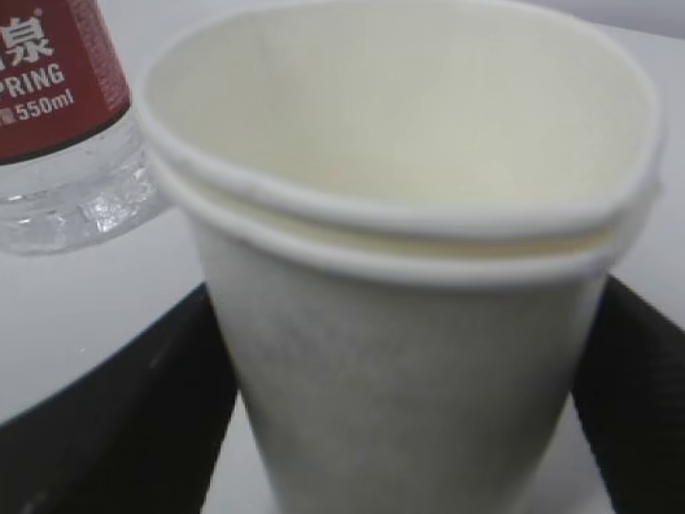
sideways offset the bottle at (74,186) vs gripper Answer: 10.5 centimeters to the left
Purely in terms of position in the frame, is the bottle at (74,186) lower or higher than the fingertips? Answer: higher
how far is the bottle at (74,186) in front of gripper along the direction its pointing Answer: around 9.1 centimeters
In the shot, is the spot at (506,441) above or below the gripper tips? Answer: below
